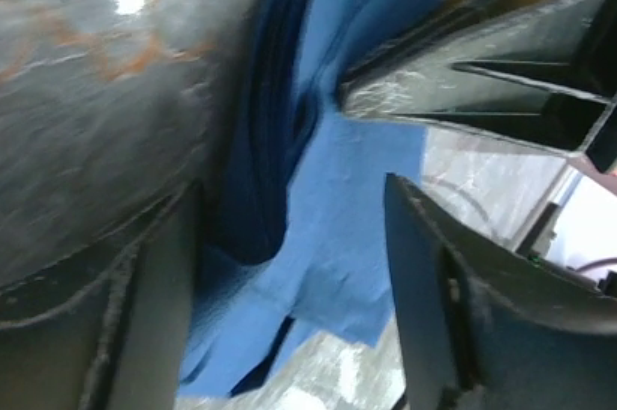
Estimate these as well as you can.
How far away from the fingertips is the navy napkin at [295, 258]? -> 0.051 m
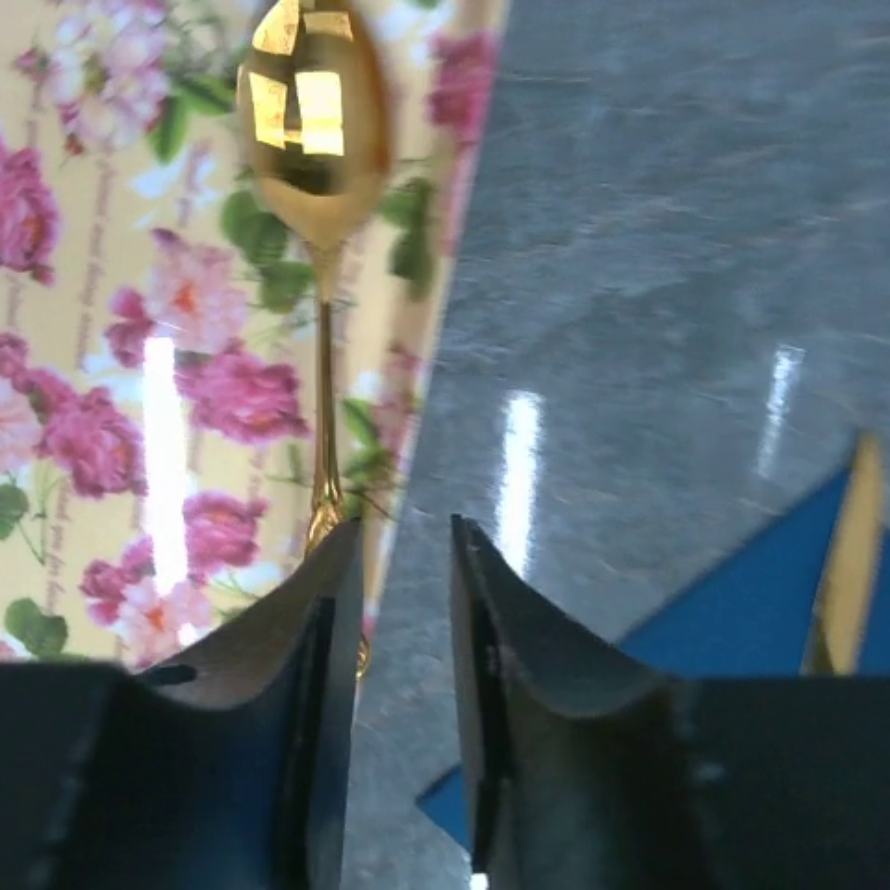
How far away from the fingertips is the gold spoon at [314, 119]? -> 0.121 m
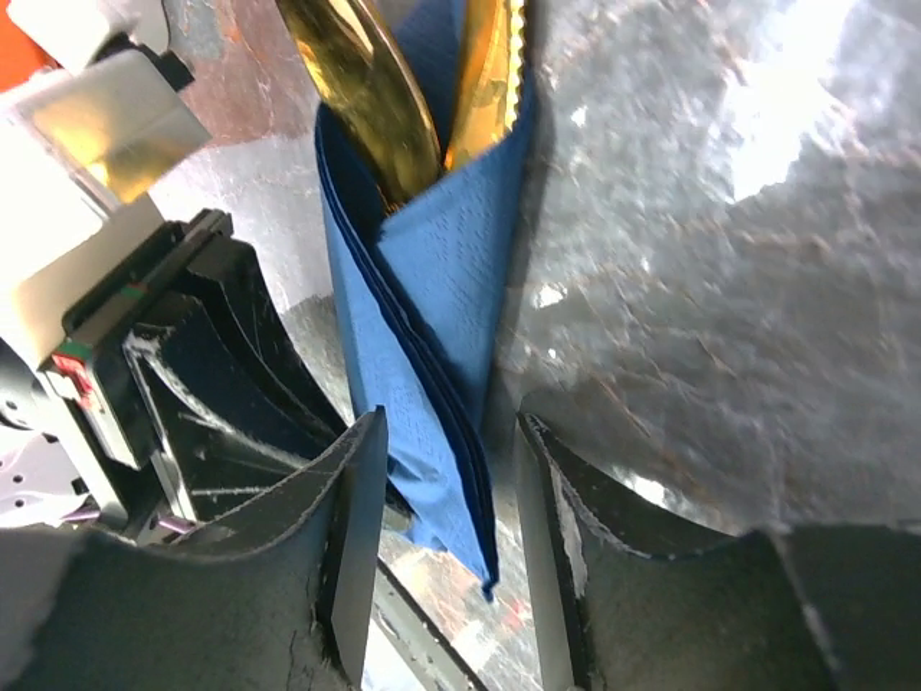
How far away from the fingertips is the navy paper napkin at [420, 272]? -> 0.041 m
